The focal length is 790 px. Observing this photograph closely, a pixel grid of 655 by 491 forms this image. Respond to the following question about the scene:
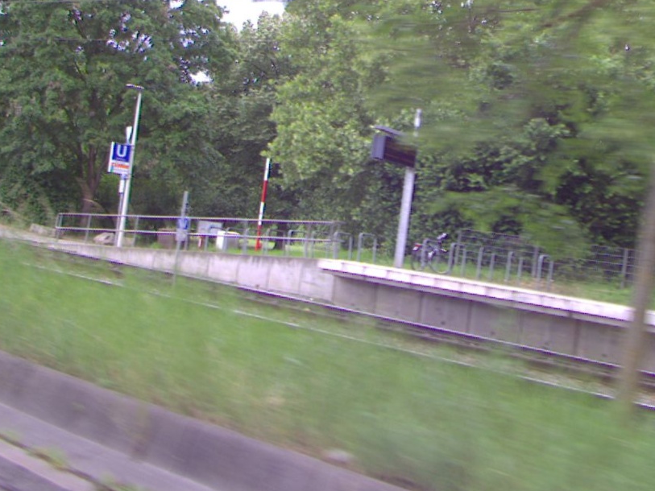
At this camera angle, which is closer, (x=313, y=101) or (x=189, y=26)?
(x=313, y=101)

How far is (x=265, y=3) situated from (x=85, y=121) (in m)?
30.5

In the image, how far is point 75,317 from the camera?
5444 mm

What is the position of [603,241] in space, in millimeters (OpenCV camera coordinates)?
(7694, -129, 21688)

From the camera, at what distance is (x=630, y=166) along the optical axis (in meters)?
3.71

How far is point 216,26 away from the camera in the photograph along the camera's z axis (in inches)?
1459

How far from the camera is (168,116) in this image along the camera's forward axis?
34.0m

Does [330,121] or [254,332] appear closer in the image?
[254,332]

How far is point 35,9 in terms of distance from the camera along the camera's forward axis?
104 ft

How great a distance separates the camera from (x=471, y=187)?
75.6 ft

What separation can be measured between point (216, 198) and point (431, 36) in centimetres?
3847

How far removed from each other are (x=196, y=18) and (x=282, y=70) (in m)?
11.4

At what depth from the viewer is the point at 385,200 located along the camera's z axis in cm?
2679

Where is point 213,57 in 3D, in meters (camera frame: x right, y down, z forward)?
(-5.32, -8.53, 37.50)

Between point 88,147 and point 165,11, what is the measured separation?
8580mm

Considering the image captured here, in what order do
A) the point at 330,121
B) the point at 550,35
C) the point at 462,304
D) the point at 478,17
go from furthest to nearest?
the point at 330,121
the point at 462,304
the point at 550,35
the point at 478,17

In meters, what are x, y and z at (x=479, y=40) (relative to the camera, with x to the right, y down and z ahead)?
(1.09, -1.41, 5.57)

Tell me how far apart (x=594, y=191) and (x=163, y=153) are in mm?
23565

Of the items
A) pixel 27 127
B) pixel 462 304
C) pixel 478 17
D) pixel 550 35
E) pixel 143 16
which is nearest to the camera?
pixel 478 17

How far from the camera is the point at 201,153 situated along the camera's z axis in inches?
1558

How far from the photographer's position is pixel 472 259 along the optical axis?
79.0 ft

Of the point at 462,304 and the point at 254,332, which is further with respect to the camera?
the point at 462,304

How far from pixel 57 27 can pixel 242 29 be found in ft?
49.3
